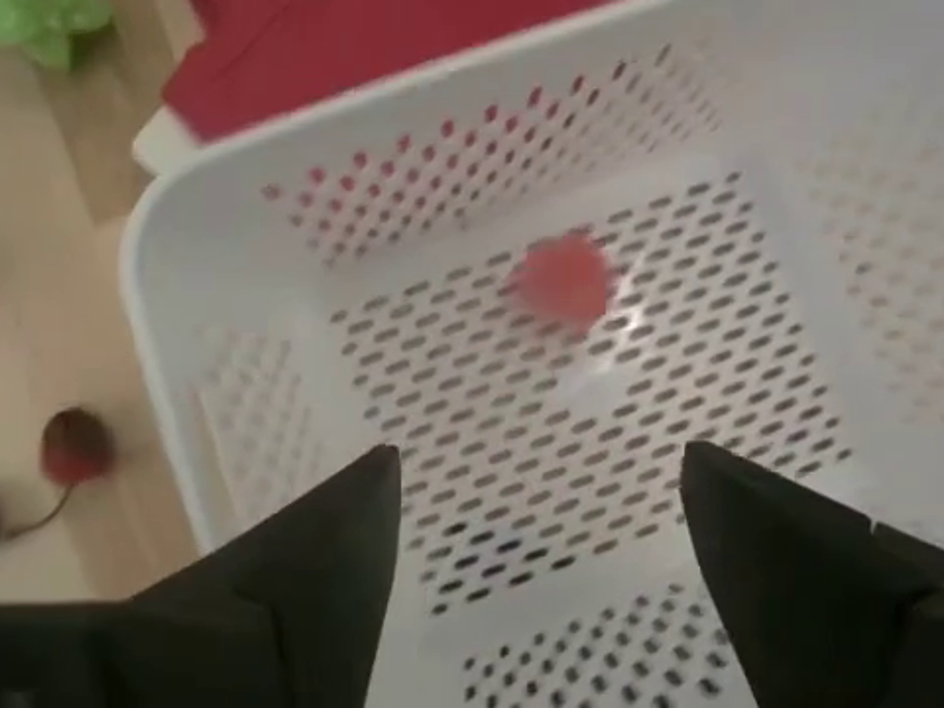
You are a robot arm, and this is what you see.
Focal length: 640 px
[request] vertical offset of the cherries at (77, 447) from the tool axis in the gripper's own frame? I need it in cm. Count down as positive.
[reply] 3.8
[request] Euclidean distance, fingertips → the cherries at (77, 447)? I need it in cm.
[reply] 16.0
